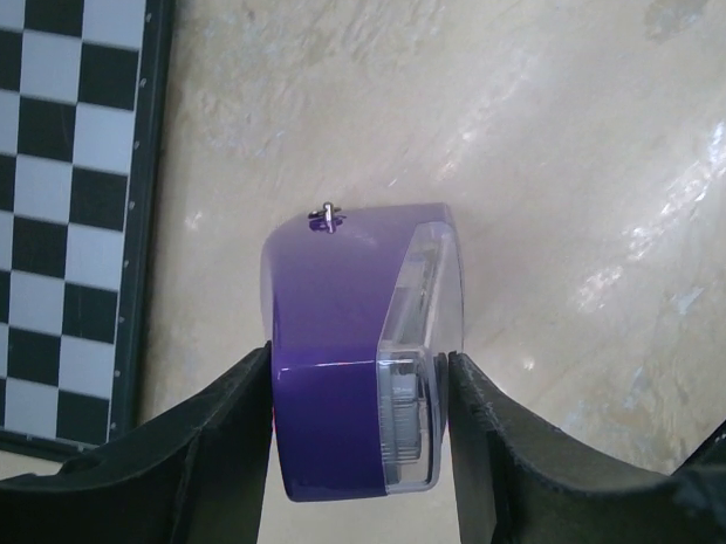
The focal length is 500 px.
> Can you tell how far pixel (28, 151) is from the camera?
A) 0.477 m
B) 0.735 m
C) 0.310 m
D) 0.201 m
C
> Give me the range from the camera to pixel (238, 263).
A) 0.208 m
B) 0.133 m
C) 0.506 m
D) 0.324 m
D
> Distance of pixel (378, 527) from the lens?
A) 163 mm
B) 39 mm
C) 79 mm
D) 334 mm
D
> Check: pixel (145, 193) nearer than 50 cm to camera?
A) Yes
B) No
A
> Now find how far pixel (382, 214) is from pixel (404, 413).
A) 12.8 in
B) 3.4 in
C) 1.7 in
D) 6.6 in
D
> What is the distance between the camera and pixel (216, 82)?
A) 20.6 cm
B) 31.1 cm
B
